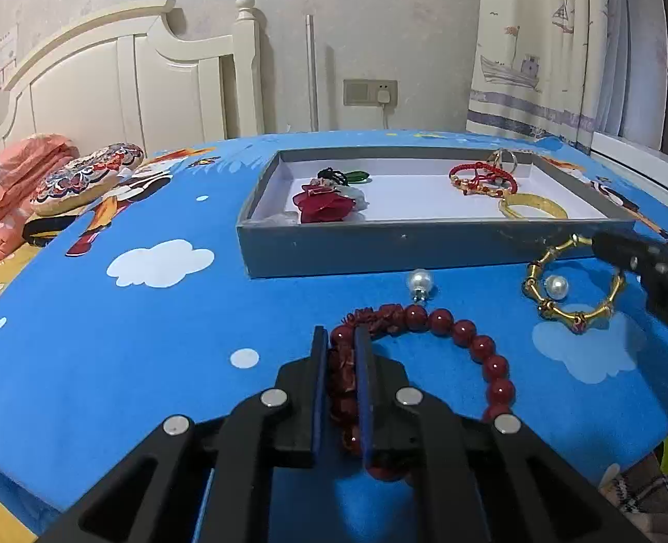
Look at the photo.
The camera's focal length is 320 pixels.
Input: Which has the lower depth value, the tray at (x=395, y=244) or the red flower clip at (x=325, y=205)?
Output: tray
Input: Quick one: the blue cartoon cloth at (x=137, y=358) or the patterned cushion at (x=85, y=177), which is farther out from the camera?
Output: patterned cushion
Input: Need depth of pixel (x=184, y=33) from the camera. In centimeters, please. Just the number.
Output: 75.1
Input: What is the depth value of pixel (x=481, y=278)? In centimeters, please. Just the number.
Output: 17.0
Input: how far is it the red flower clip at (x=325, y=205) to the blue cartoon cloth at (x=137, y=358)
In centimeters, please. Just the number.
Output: 14.7
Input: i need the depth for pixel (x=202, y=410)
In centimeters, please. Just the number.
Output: 10.8
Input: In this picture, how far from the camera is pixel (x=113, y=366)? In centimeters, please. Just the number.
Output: 12.2
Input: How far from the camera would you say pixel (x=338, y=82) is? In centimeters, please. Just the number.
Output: 88.5
